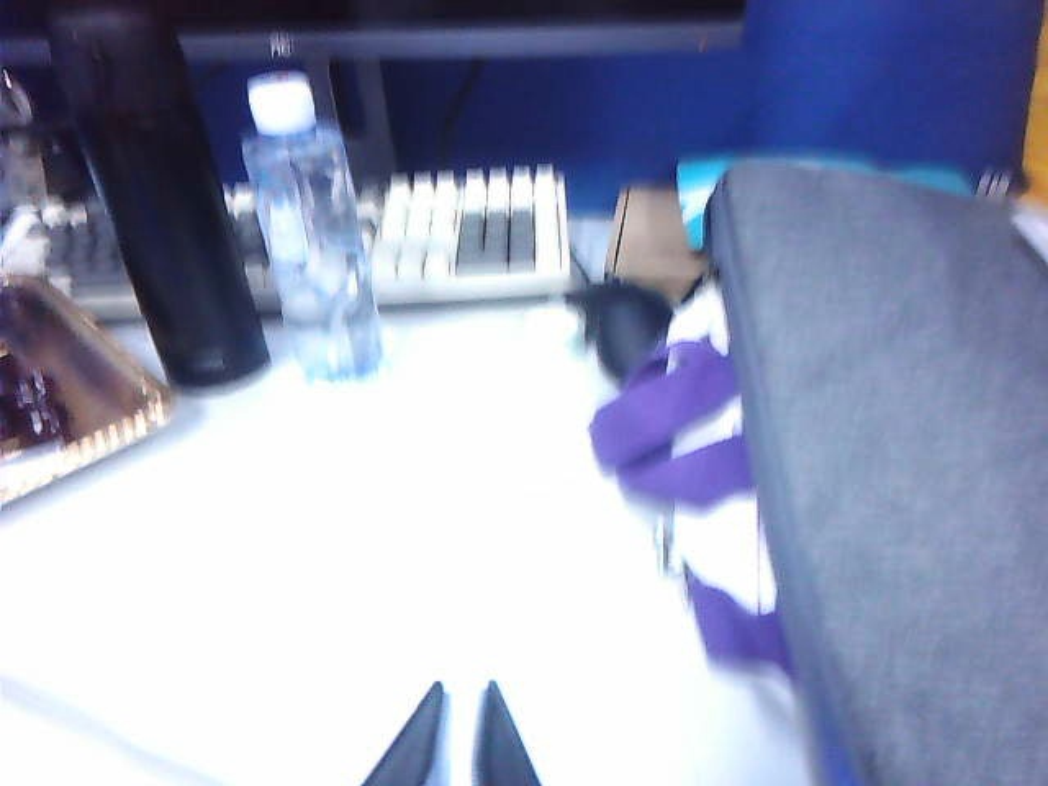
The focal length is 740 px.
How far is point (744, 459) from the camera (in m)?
0.334
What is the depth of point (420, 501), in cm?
38.3
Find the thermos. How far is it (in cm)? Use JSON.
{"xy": [166, 197], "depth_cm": 41.2}
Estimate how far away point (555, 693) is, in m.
0.289
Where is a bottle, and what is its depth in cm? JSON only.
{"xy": [313, 246], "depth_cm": 41.9}
